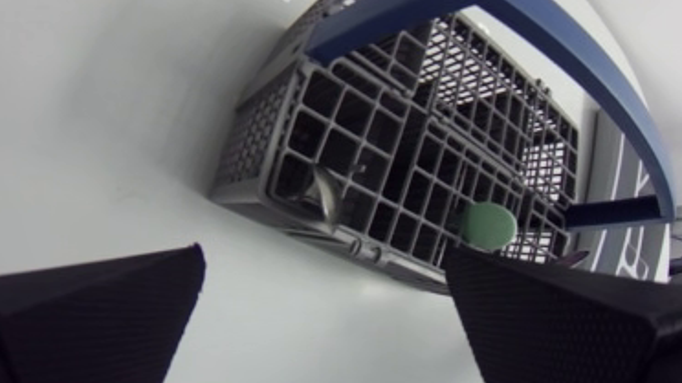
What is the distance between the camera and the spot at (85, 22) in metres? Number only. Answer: 0.221
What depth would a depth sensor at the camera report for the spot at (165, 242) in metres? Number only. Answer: 0.249
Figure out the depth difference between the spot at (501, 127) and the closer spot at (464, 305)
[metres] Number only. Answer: 0.121
